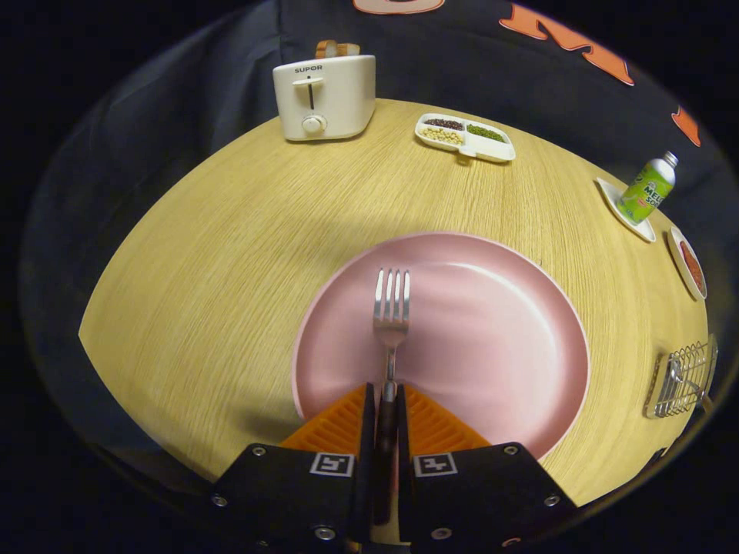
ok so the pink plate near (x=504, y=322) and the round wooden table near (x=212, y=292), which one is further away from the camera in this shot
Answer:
The round wooden table.
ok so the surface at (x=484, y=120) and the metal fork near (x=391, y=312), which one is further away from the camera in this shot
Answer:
The surface at (x=484, y=120).
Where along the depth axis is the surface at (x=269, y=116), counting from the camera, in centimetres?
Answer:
62.0 centimetres.
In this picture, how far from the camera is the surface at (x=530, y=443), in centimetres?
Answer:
11.0 centimetres.
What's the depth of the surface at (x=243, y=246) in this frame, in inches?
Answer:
8.9 inches.
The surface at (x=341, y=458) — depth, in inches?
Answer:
2.4 inches.
